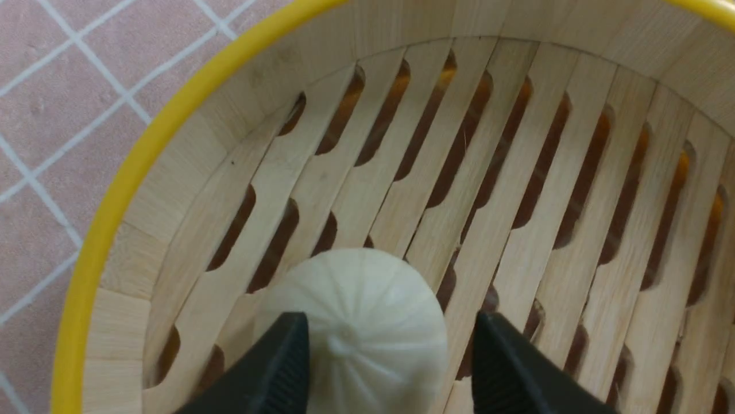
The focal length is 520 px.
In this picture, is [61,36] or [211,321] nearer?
[211,321]

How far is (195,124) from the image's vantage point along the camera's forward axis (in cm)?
14.5

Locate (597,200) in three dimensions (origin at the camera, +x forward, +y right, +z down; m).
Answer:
(0.172, 0.075, -0.004)

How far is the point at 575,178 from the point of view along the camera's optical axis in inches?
6.87

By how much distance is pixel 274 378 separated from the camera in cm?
8.7

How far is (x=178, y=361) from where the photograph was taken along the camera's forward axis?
15.5 cm

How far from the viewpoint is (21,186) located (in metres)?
0.199

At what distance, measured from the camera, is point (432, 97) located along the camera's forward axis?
0.182 meters

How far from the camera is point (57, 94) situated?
21.0 centimetres

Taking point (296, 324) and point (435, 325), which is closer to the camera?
point (296, 324)

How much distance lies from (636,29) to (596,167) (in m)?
0.045

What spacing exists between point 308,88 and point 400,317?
0.291ft

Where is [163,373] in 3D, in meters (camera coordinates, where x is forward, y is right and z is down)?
(0.155, -0.062, 0.048)

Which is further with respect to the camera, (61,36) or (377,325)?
(61,36)

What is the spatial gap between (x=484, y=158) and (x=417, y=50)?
4.5cm

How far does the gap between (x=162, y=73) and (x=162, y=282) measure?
0.099 meters

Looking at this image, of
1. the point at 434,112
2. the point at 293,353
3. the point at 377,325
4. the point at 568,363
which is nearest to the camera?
the point at 293,353

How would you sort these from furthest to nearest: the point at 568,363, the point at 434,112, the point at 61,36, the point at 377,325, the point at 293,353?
the point at 61,36, the point at 434,112, the point at 568,363, the point at 377,325, the point at 293,353

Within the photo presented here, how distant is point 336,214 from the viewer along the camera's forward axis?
0.558 feet

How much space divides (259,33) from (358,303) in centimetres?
8.1

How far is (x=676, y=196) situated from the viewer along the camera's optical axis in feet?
0.565

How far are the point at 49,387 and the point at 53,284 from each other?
0.116ft

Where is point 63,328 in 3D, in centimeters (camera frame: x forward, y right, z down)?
(12.1, -7.2, 2.7)
